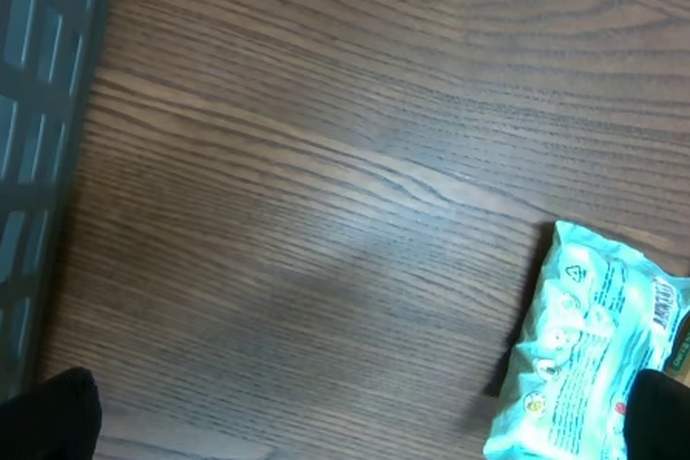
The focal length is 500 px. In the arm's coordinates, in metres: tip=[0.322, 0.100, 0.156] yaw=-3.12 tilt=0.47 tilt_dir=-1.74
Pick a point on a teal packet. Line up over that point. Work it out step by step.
Teal packet: pixel (608, 311)
Going straight down, the gripper lands at: (323, 288)
Error right in the image ≈ 0.140 m
Error up in the image ≈ -0.008 m
Image right, in the arm's axes = (cos(yaw), sin(yaw)) = (cos(-3.12), sin(-3.12)) = (-1.000, -0.022)
Image up, in the arm's axes = (-sin(yaw), cos(yaw)) = (0.022, -1.000)
Move = error right × image right + error up × image up = 0.140 × (-1.000, -0.022) + (-0.008) × (0.022, -1.000) = (-0.140, 0.005) m
Target = tip + move = (0.322, 0.100) + (-0.140, 0.005) = (0.182, 0.105) m
Length of the move = √((-0.140)² + 0.005²) = 0.140 m
Lined up before the move (within 0.02 m)? 0.140 ≥ 0.02, so no
